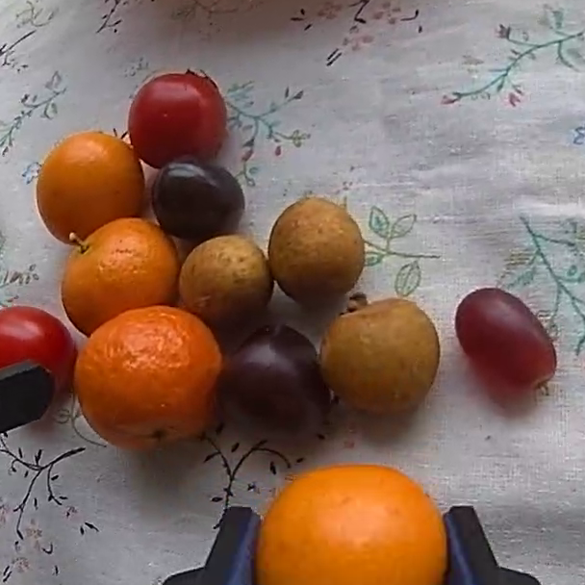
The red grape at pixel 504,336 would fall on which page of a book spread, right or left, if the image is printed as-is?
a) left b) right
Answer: b)
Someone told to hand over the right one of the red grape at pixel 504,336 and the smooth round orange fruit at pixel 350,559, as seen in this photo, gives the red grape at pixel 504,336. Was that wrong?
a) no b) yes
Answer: a)
